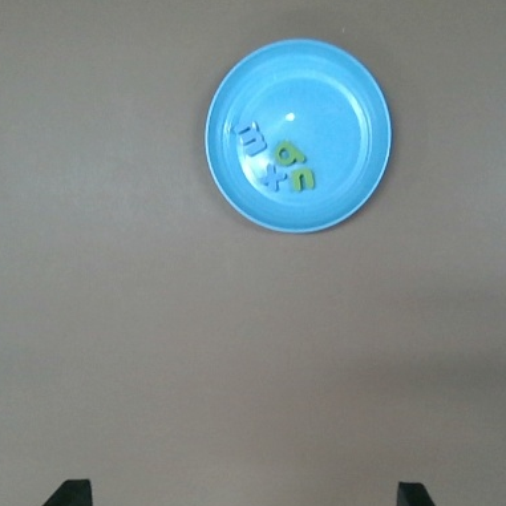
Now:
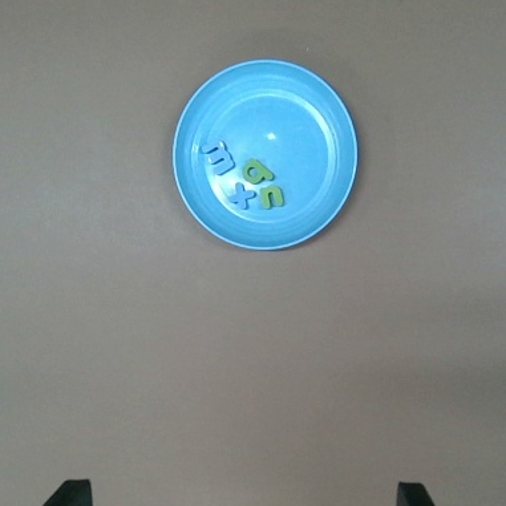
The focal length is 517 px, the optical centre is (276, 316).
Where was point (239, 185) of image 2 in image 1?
[270, 166]
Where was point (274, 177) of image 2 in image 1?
[306, 159]
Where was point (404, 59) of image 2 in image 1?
[441, 43]
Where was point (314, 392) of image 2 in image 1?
[337, 375]
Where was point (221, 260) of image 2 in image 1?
[249, 242]
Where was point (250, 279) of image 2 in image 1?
[278, 261]
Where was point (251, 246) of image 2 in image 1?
[281, 228]
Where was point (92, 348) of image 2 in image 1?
[118, 326]
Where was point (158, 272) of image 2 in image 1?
[186, 252]
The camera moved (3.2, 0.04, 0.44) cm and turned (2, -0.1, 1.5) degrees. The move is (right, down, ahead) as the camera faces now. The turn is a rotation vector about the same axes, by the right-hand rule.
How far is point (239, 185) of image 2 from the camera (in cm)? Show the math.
Match in image 1: (270, 166)
Lens distortion: small
Without the rotation = (270, 166) rotated by (-2, 0.1, -1.5) degrees = (267, 186)
Disparity in x = 267 - 239 = 28 px
Pixels from centre = 267 - 276 = -9 px
Depth = (focal length * move right - pixels from centre * move ahead) / disparity = (517 * 3.2 - (-9) * 0.44) / 28 = (1654.4 - (-3.96)) / 28 = 1658.36 / 28 = 59.2 cm
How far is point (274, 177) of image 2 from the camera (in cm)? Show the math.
Match in image 1: (306, 159)
Lens distortion: small
Without the rotation = (306, 159) rotated by (-2, 0.1, -1.5) degrees = (303, 178)
Disparity in x = 303 - 274 = 29 px
Pixels from centre = 303 - 276 = 27 px
Depth = (focal length * move right - pixels from centre * move ahead) / disparity = (517 * 3.2 - 27 * 0.44) / 29 = (1654.4 - 11.88) / 29 = 1642.52 / 29 = 56.6 cm
